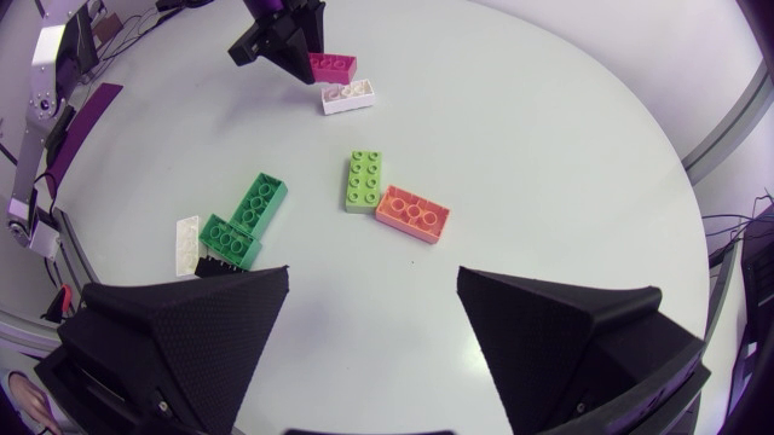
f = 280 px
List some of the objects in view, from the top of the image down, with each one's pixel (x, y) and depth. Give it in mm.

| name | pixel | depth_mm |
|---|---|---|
| white toy brick | [356, 94] | 323 |
| lime green toy brick | [363, 181] | 267 |
| lime green toy brick | [253, 214] | 253 |
| lime green toy brick | [236, 245] | 239 |
| white toy brick | [188, 248] | 234 |

